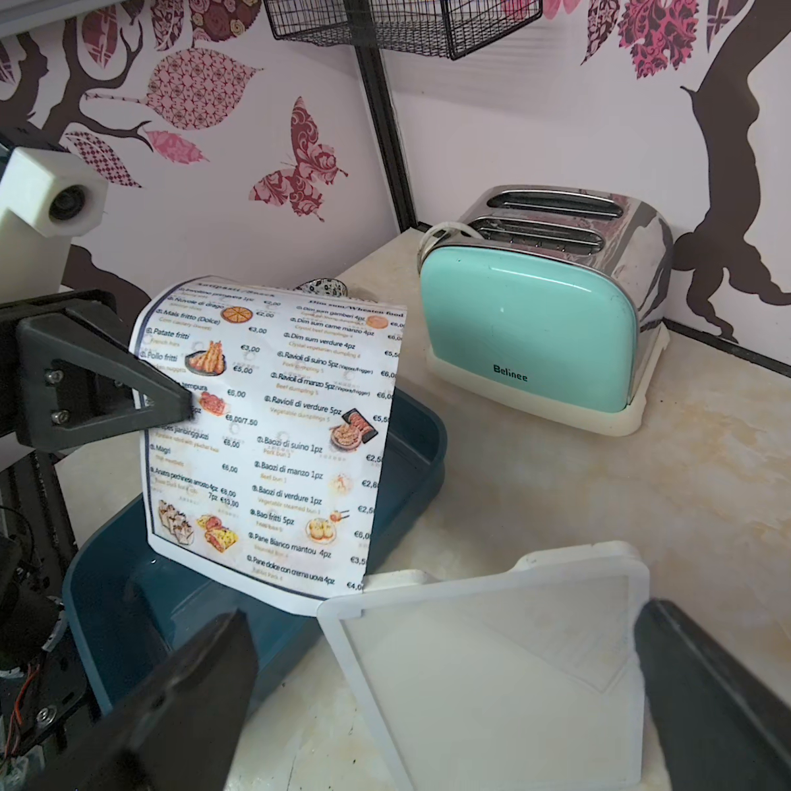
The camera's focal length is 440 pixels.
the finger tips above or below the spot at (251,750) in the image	Above.
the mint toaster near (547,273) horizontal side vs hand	Right.
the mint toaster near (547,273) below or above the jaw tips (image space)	Above.
